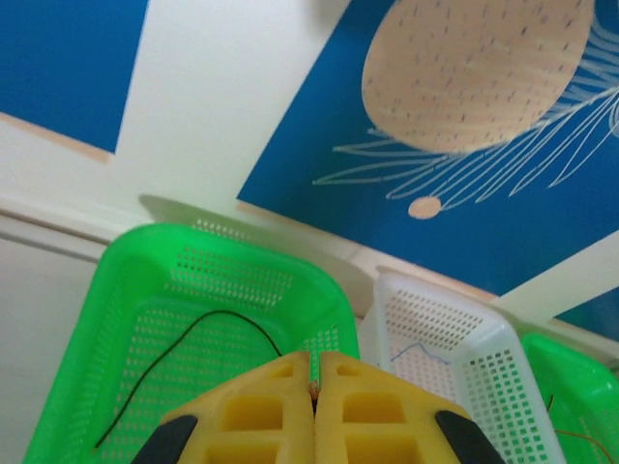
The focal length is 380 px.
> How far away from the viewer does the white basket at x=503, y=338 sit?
56.3 cm
